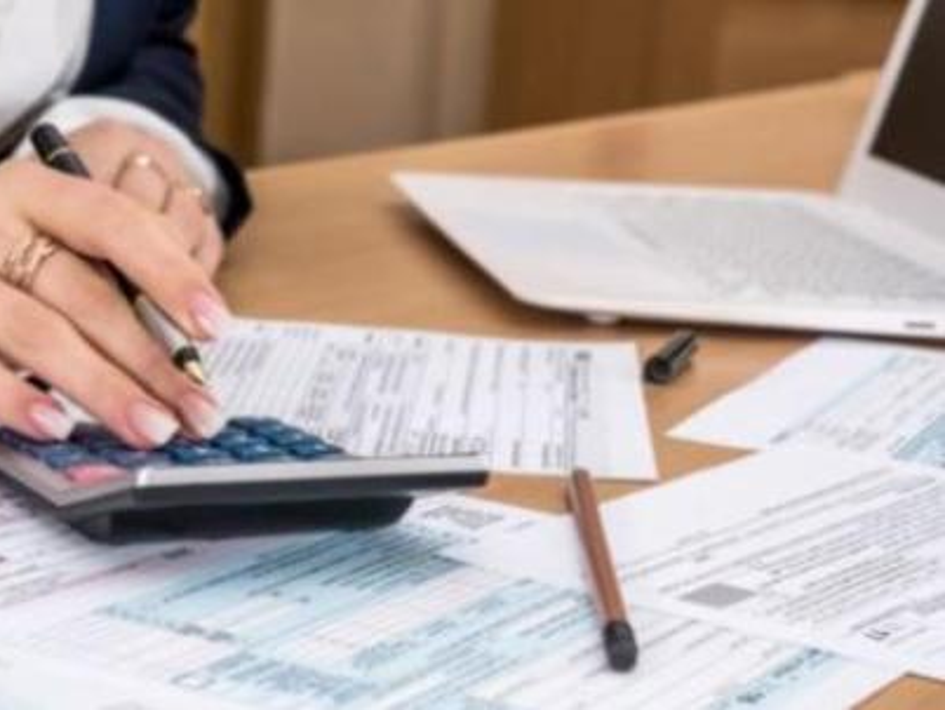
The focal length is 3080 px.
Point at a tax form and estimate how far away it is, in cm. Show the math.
Location: (445, 396)
Edge pixels: (210, 363), (647, 424)
Span in the image = √((647 − 210)² + (424 − 363)²) = 441 px
Actual span ≈ 18.1 cm
Distance = focal length × actual span / span in the image = 3080 × 18.1 / 441 = 126.4 cm
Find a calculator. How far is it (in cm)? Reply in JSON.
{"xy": [215, 483], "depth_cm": 100.4}
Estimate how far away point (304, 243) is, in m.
1.54
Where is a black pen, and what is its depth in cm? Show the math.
Location: (137, 299)
Edge pixels: (38, 125), (200, 384)
Span in the image = √((200 − 38)² + (384 − 125)²) = 305 px
Actual span ≈ 10.8 cm
Distance = focal length × actual span / span in the image = 3080 × 10.8 / 305 = 109.1 cm
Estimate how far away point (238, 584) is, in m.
1.02
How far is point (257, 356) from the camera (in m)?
1.31
